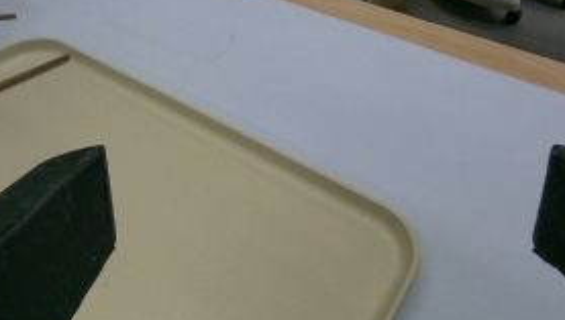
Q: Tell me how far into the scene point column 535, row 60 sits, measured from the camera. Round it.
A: About 0.44 m.
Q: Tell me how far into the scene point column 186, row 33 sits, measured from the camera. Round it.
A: About 0.42 m.
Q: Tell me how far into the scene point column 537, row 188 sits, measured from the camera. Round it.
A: About 0.30 m.
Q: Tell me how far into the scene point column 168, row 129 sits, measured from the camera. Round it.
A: About 0.32 m.
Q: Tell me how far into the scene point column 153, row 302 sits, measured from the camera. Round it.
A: About 0.23 m.
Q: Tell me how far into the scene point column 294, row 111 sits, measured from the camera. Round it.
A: About 0.34 m.
